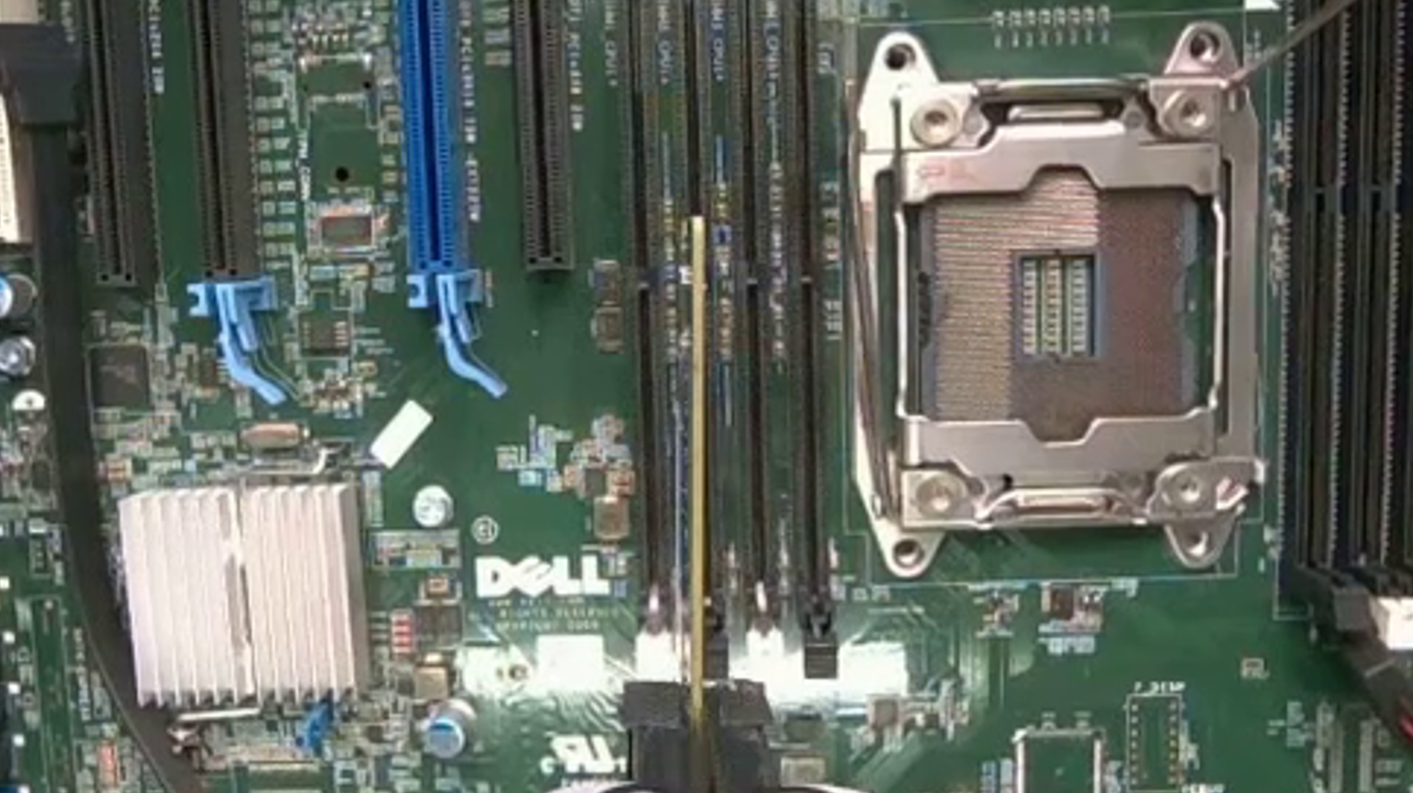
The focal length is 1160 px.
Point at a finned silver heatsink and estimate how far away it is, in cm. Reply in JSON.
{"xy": [247, 604], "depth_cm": 22.4}
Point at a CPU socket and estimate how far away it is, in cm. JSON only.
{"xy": [1054, 282], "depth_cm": 21.7}
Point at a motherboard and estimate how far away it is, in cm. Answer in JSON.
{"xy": [694, 206], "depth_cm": 21.8}
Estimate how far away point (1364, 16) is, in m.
0.21
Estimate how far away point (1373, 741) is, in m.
0.23
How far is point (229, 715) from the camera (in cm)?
22.8
